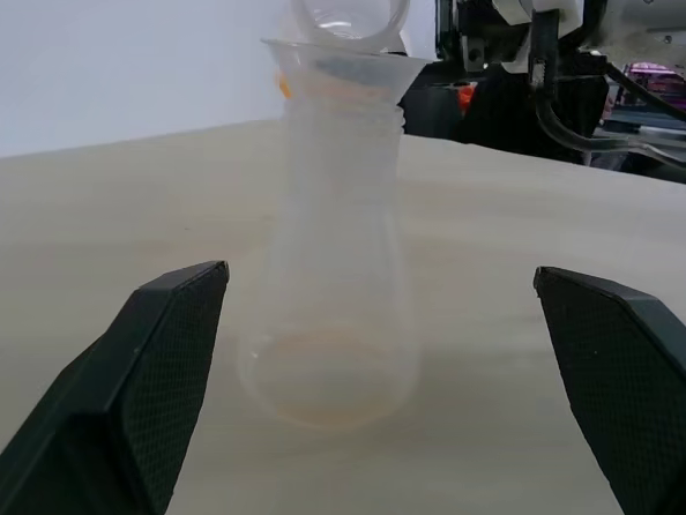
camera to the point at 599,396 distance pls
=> 7.7 cm
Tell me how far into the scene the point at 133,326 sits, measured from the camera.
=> 6.7 cm
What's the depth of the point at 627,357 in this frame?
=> 7.0 cm
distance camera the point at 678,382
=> 6.0 cm
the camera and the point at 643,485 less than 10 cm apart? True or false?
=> true
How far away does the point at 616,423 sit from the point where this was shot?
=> 7.2 cm
